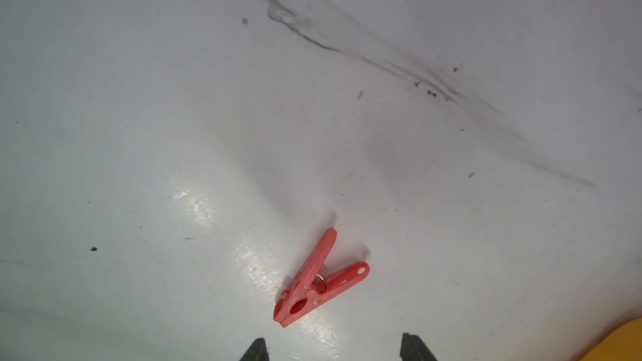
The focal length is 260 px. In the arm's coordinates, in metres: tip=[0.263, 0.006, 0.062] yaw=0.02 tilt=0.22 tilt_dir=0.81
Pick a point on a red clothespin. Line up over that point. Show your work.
Red clothespin: pixel (310, 290)
Where the gripper would land: (312, 270)
Offset right in the picture ≈ -0.001 m
Offset up in the picture ≈ -0.011 m
Picture right, in the arm's axes = (cos(yaw), sin(yaw)) = (cos(0.02), sin(0.02)) = (1.000, 0.020)
Picture up, in the arm's axes = (-sin(yaw), cos(yaw)) = (-0.020, 1.000)
Move = offset right * picture right + offset up * picture up = -0.001 * (1.000, 0.020) + (-0.011) * (-0.020, 1.000) = (-0.001, -0.011) m
Target = tip + move = (0.263, 0.006) + (-0.001, -0.011) = (0.262, -0.005) m
Distance to move = sqrt((-0.001)^2 + (-0.011)^2) = 0.011 m
Lined up before the move (within 0.02 m)? 0.011 < 0.02, so yes
